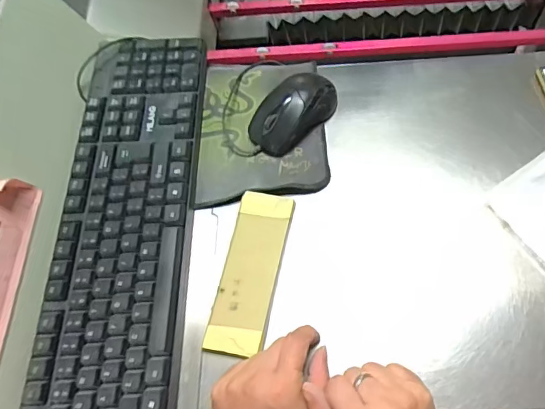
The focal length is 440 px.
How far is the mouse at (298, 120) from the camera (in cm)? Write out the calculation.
Endpoints: (252, 143), (329, 80)
True size ≈ 10.6 cm
Apparent size = √((329 - 252)² + (143 - 80)²) = 99 px
Depth = focal length × true size / apparent size = 440 × 10.6 / 99 = 47.1 cm
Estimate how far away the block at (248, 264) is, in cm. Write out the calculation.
Endpoints: (268, 194), (231, 356)
True size ≈ 15.3 cm
Apparent size = √((268 - 231)² + (356 - 194)²) = 166 px
Depth = focal length × true size / apparent size = 440 × 15.3 / 166 = 40.6 cm
